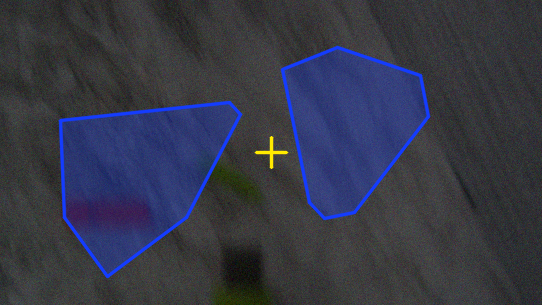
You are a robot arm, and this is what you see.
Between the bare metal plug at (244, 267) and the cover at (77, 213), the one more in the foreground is the bare metal plug.
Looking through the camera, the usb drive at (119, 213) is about 0.22 m away.
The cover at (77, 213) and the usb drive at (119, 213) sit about 0.03 m from each other.
